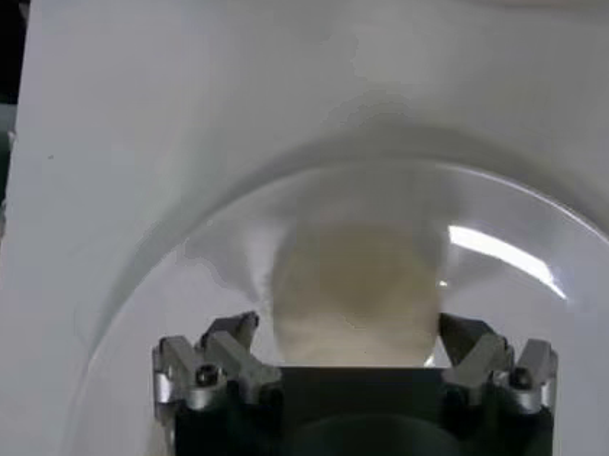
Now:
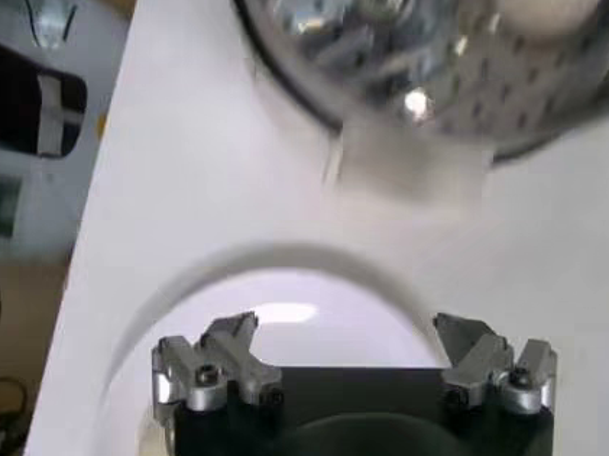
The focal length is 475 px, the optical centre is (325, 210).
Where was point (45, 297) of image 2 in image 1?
hidden
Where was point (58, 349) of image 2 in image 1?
[2, 339]
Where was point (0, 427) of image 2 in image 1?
hidden
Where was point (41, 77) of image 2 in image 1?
[26, 7]
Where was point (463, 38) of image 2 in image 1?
out of view
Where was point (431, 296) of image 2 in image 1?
out of view
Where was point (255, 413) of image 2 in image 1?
on the gripper
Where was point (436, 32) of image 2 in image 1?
out of view
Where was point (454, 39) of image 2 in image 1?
out of view
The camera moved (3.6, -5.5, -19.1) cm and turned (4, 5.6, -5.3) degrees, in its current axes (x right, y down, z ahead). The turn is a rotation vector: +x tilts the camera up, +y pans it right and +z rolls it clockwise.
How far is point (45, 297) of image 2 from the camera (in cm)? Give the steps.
Match in image 1: hidden, so can't triangulate
Depth by eye ≈ 106.0 cm
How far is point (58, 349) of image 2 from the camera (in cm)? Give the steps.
Match in image 1: (2, 339)
Lens distortion: small
Without the rotation = (2, 339) rotated by (-4, -5.6, 5.3) degrees = (-92, 351)
Disparity in x = -92 - 58 = -150 px
Pixels from centre = -92 - 325 = -417 px
Depth = (focal length · move right - pixels from centre · move ahead) / disparity = (475 · 3.6 - (-417) · (-19.1)) / (-150) = (1710 - 7964.7) / (-150) = -6254.7 / (-150) = 41.7 cm
